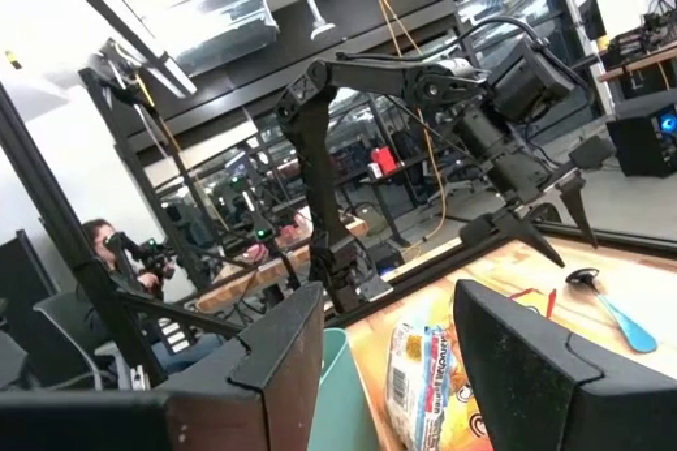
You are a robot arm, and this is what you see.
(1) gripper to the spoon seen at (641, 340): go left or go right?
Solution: Right.
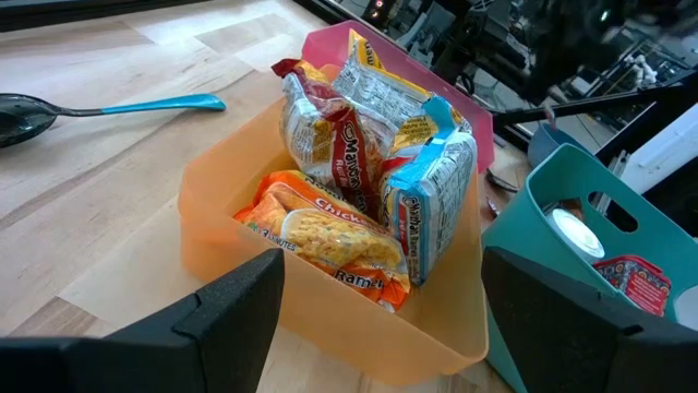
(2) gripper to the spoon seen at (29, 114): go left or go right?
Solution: Left.
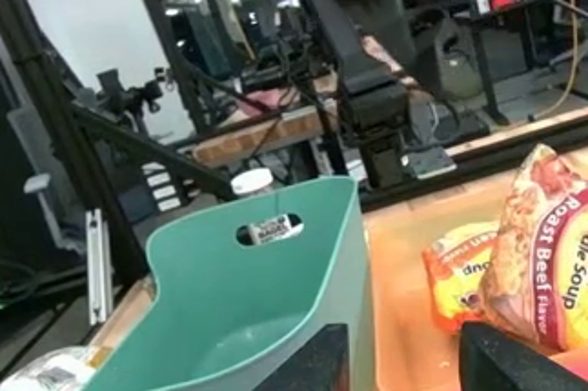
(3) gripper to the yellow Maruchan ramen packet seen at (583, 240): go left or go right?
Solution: Right.
